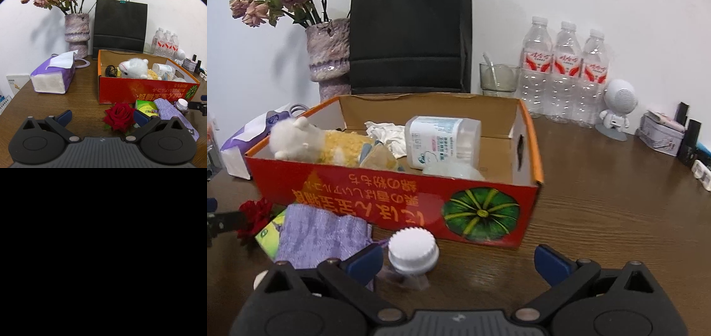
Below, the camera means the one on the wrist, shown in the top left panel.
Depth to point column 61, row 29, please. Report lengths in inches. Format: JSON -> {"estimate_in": 19.1}
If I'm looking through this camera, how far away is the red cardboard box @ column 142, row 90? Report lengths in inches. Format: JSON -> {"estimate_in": 7.7}
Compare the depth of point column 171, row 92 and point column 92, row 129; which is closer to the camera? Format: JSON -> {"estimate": "point column 92, row 129"}
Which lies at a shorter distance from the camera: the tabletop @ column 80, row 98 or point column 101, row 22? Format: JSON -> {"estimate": "tabletop @ column 80, row 98"}
